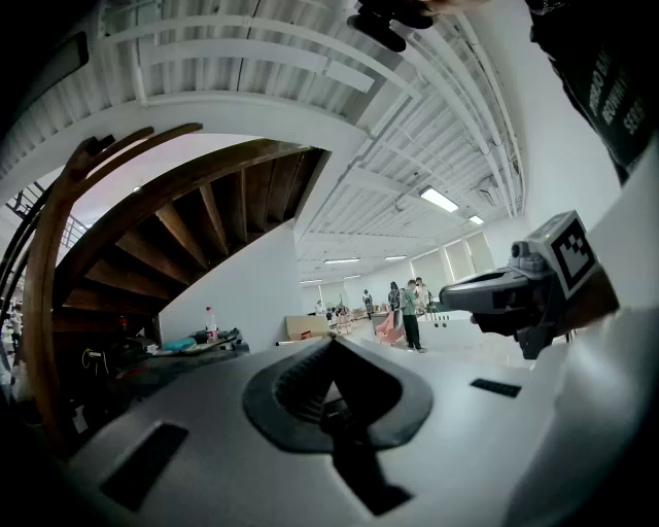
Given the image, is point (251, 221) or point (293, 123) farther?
point (251, 221)

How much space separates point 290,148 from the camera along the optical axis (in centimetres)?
92.8

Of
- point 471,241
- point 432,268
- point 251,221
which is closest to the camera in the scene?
point 251,221

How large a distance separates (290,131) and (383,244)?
4114 mm

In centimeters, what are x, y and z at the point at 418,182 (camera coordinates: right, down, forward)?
(124.3, -110.7, 184.7)

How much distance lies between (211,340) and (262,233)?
149.8cm

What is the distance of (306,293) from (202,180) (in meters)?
5.505

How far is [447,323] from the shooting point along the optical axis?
2594mm

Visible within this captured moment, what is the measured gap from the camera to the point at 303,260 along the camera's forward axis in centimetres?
462.9

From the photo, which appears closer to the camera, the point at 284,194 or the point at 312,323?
the point at 284,194

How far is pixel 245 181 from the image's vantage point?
1065 mm

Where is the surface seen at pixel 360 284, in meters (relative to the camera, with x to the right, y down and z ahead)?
(1.290, 0.929, 6.211)

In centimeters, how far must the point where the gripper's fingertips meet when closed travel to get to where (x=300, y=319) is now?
196.2

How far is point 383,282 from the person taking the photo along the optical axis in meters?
6.022

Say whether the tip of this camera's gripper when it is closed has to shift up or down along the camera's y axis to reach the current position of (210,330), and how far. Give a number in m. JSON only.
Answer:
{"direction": "down", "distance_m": 0.342}

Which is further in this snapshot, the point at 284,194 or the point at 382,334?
the point at 382,334

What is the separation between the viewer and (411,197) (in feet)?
6.433

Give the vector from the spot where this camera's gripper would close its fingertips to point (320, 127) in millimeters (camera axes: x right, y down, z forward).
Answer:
(-67, -986, 759)

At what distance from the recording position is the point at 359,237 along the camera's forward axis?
11.931 ft

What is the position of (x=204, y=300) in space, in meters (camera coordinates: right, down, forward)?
(-1.392, 0.426, 1.429)

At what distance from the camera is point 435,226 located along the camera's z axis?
3.826m

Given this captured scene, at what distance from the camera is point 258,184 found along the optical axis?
1.142 meters

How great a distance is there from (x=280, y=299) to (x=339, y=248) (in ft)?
8.502

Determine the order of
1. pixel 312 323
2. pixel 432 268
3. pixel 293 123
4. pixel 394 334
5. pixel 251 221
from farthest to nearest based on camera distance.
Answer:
pixel 432 268 → pixel 394 334 → pixel 312 323 → pixel 251 221 → pixel 293 123

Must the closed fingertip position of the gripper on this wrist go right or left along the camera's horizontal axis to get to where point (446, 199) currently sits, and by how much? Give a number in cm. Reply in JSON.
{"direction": "right", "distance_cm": 166.3}

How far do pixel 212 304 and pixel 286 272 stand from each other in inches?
38.97

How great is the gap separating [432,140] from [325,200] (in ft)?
4.667
